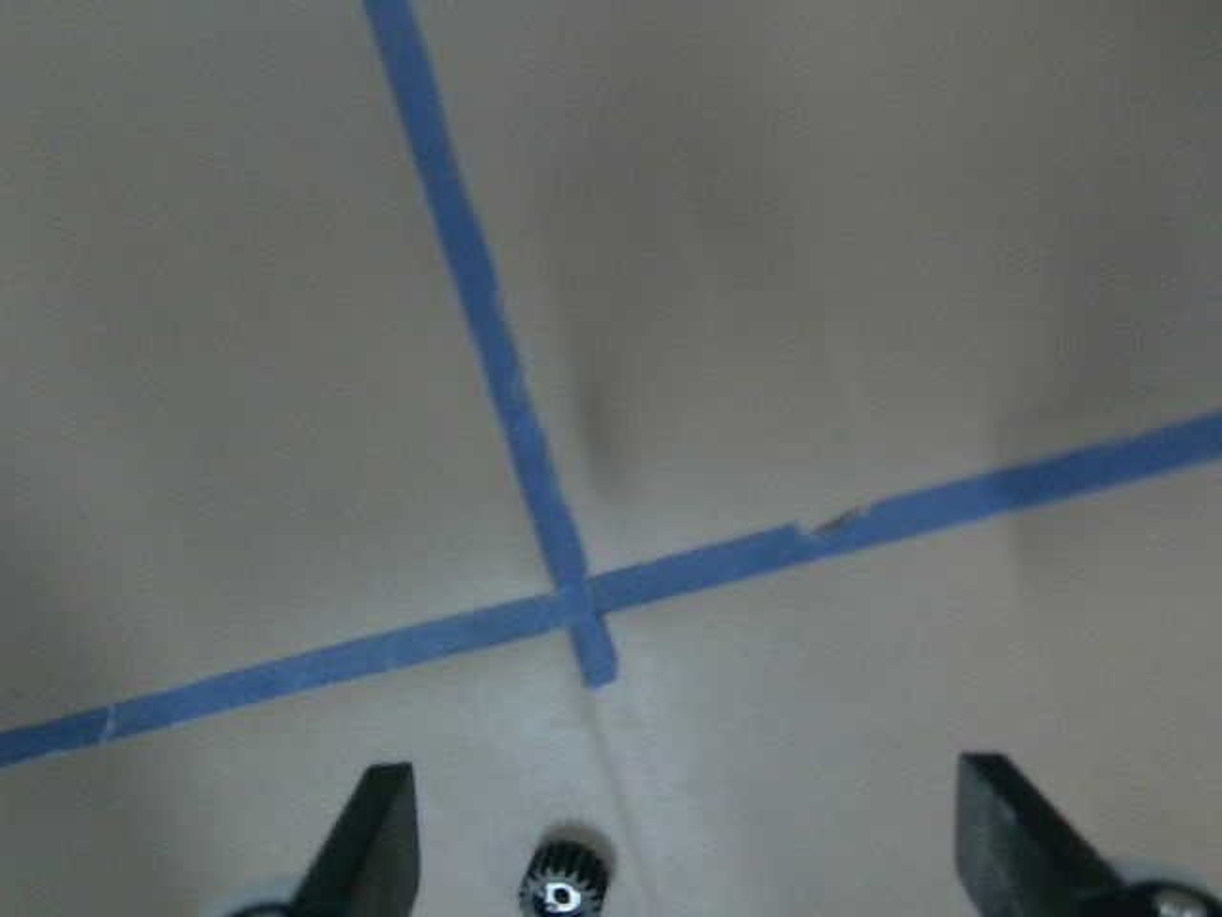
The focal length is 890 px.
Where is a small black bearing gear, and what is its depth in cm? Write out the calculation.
Position in the image: (566, 879)
Endpoints: (522, 878), (608, 878)
Apparent size = 608 - 522 = 86 px
Actual size ≈ 2.2 cm
Distance from the camera = focal length · actual size / apparent size = 890 · 2.2 / 86 = 22.8 cm
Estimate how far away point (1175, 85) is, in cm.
17.1
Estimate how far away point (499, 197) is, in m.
0.195
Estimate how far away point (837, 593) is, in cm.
20.5
